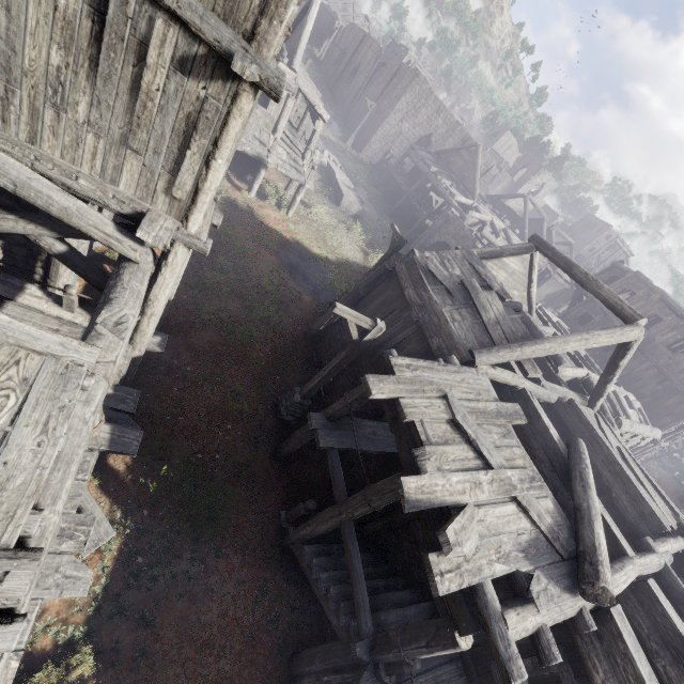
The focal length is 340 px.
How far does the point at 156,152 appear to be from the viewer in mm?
5125

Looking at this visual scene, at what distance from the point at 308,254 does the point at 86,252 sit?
10.6 metres

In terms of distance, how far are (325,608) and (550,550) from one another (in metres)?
4.46

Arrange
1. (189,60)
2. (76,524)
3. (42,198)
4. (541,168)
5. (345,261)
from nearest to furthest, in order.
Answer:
1. (189,60)
2. (42,198)
3. (76,524)
4. (345,261)
5. (541,168)

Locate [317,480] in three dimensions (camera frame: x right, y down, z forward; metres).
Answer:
(-0.73, 4.23, 10.45)

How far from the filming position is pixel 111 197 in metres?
5.39

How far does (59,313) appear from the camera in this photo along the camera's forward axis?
265 inches

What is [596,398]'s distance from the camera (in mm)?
12727

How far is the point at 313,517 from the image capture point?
26.1ft

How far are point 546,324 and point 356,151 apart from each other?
31.4 metres

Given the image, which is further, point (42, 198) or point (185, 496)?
point (185, 496)

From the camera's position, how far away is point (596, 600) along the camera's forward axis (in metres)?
5.18

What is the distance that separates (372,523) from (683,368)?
22392 mm

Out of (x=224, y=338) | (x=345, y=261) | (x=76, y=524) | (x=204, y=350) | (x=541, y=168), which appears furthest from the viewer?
(x=541, y=168)

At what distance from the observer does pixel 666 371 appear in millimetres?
20609

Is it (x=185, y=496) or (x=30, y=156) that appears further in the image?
(x=185, y=496)

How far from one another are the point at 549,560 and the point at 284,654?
578cm

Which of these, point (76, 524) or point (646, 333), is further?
point (646, 333)

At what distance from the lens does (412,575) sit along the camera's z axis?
811 cm

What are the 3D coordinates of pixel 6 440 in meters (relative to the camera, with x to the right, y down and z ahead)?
(-3.22, 0.95, 3.28)

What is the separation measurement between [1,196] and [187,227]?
9.08 ft

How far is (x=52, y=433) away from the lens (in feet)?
11.6

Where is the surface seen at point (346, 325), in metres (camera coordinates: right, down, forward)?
(0.18, -0.62, 12.88)
